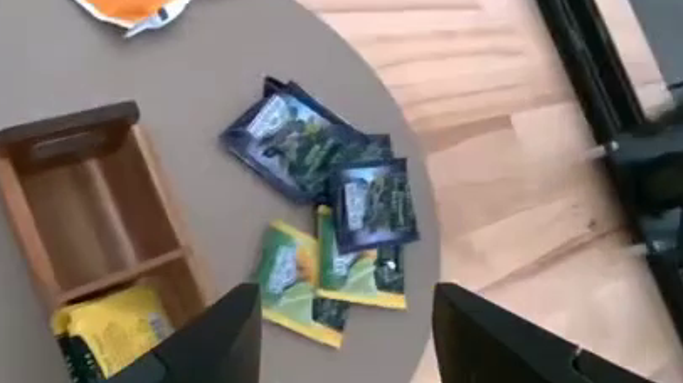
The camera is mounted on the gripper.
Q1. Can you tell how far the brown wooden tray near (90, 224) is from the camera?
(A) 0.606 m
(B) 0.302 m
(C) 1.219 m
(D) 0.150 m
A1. (B) 0.302 m

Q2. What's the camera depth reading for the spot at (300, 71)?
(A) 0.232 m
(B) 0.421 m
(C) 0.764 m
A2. (B) 0.421 m

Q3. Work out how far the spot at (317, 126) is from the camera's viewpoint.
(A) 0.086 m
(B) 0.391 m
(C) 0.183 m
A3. (B) 0.391 m

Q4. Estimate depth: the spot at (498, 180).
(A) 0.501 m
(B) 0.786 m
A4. (A) 0.501 m

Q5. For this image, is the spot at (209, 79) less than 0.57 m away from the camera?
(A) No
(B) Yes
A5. (B) Yes

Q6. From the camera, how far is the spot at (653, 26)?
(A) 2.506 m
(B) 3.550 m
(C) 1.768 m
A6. (A) 2.506 m

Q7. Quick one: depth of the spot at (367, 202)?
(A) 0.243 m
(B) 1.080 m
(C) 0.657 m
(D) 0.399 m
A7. (D) 0.399 m

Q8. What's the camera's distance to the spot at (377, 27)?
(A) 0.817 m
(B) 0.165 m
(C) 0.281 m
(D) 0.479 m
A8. (D) 0.479 m

